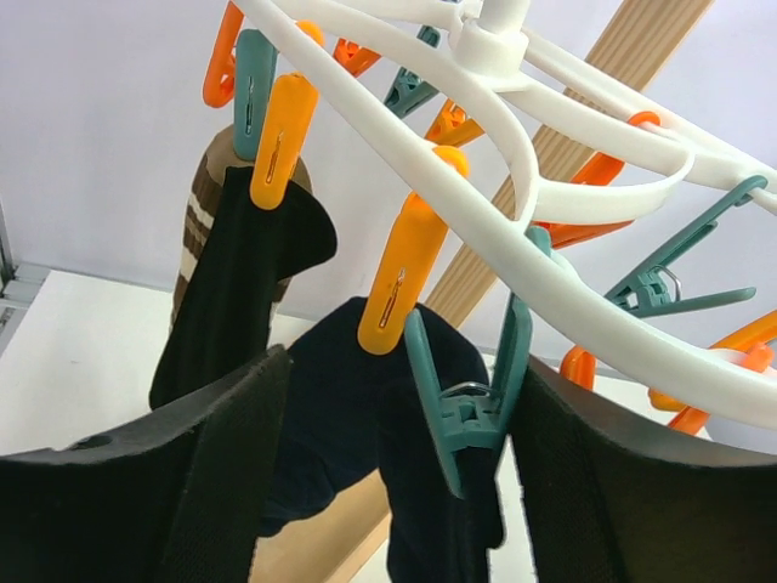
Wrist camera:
How far does the brown striped sock at (220,157) sit from the gripper fingertips (centimetres)?
13.8

The orange clip at (293,96): left or right of the hand?
left

Identify whether the teal clip at (640,292) is left or right of the gripper in the image.
right

How much approach distance remains between the fingertips and the teal clip at (640,292) (centimetres)?
4.0

How far forward must the end effector still travel before its fingertips draw level with the orange clip at (293,96) (centimetres)?
9.1

